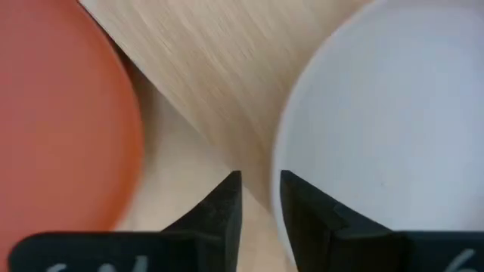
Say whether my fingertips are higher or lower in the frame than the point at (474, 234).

The fingertips are higher in the frame.

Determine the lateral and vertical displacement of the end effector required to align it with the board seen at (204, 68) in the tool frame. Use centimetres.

2.9 centimetres to the left and 4.5 centimetres up, then it's aligned.

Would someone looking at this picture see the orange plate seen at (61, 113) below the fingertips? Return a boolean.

False.

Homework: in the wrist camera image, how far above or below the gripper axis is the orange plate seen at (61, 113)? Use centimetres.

Approximately 1.6 centimetres up.

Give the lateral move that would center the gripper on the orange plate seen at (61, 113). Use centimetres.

Probably 12.4 centimetres to the left.

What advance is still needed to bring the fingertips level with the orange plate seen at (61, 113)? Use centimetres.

5.4 centimetres.

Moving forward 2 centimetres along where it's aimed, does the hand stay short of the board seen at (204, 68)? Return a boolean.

True

